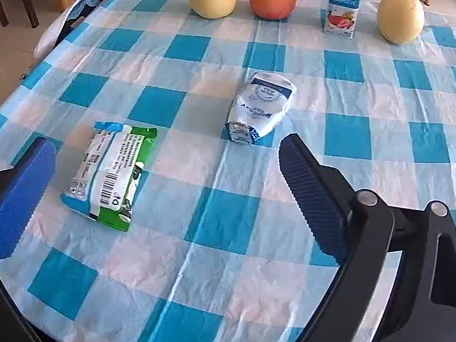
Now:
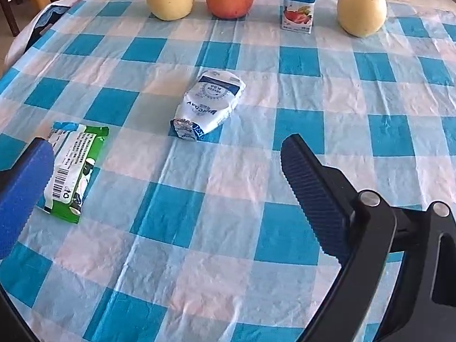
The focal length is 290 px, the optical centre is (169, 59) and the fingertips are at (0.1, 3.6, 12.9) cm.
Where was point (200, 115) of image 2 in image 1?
[254, 118]
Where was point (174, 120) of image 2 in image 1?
[229, 123]
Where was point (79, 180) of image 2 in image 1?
[129, 185]
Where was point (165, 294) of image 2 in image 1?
[222, 302]
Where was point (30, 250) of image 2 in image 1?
[72, 259]
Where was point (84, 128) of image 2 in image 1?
[130, 128]
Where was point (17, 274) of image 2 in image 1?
[57, 284]
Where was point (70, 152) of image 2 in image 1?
[117, 155]
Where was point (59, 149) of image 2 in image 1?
[106, 151]
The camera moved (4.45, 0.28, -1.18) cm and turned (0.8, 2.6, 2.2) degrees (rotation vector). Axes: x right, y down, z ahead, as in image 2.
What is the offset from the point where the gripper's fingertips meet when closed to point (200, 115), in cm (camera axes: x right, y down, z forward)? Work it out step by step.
In image 1: (254, 118)
Lens distortion: too large to triangulate
Depth ≈ 29.3 cm
Right of the camera = (x - centre x) · depth / focal length = (200 - 169) · 29.3 / 290 = 3.1 cm
Down from the camera = (y - centre y) · depth / focal length = (115 - 59) · 29.3 / 290 = 5.7 cm
From the fingertips = (right, down, depth) - fingertips = (3.1, 5.7, 29.3) - (0.1, 3.6, 12.9) = (3.0, 2.1, 16.4) cm
Between the fingers? no
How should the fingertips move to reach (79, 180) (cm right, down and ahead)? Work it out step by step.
In image 1: (129, 185)
Lens distortion: too large to triangulate
Depth ≈ 25.4 cm
Right of the camera ≈ -8.8 cm
Down from the camera ≈ 11.7 cm
From the fingertips = (right, down, depth) - fingertips = (-8.8, 11.7, 25.4) - (0.1, 3.6, 12.9) = (-8.9, 8.1, 12.5) cm
Between the fingers? no
